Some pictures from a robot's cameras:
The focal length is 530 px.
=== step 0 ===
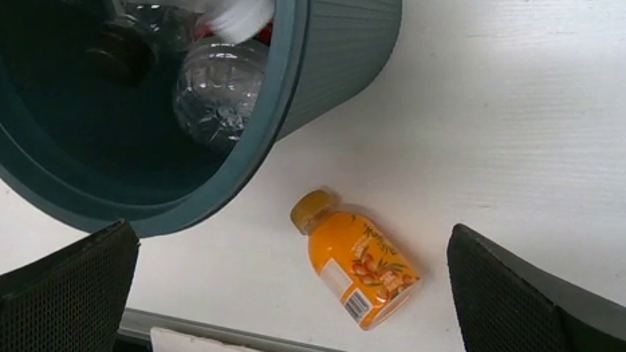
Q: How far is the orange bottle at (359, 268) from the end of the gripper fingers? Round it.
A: Around 26 centimeters, I'd say.
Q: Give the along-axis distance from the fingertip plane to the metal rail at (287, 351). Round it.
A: 12 centimeters along the approach axis.
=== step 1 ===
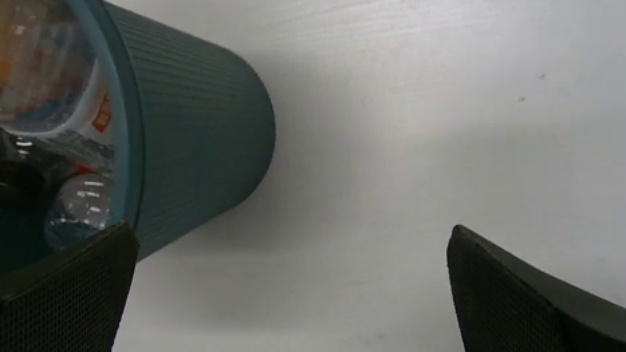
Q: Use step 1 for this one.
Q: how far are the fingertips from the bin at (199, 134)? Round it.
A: Approximately 19 centimeters.
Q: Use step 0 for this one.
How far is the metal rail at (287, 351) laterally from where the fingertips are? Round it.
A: 2 centimeters left, more or less.
